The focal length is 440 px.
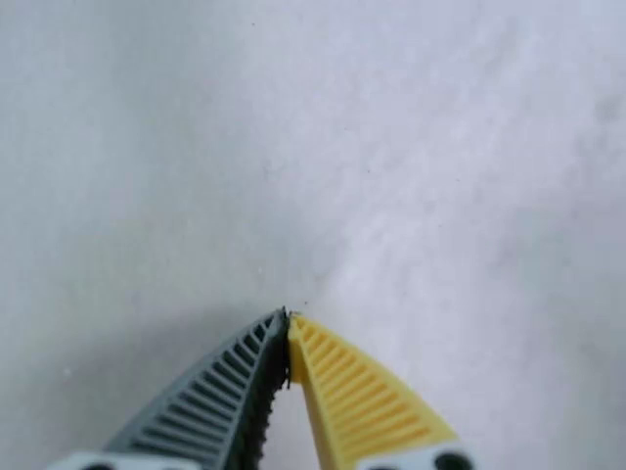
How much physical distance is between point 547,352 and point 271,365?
0.298ft

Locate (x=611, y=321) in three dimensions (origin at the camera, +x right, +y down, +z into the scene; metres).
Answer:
(0.096, 0.028, 0.143)

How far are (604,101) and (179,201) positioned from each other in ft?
0.51

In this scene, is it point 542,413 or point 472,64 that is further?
point 472,64

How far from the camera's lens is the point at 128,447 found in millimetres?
78

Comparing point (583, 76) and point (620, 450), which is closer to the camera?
point (620, 450)

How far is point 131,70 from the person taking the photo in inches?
6.37

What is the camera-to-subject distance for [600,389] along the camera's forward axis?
13.9 centimetres

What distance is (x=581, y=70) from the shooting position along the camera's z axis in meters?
0.16

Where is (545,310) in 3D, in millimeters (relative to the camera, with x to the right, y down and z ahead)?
(75, 24, 144)

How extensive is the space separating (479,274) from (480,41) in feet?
0.28

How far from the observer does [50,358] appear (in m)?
0.14

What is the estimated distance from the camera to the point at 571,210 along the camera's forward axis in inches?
5.92

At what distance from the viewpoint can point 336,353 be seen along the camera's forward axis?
10.7 cm

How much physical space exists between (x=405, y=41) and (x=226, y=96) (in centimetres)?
6.9

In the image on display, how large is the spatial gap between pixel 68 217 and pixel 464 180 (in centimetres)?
13.6

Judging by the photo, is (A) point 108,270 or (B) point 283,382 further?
(A) point 108,270

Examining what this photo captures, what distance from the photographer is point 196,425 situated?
3.27 inches

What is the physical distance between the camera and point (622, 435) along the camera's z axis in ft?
0.45

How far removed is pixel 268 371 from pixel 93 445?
2.88 inches

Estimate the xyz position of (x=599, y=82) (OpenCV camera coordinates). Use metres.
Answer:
(0.103, -0.055, 0.159)
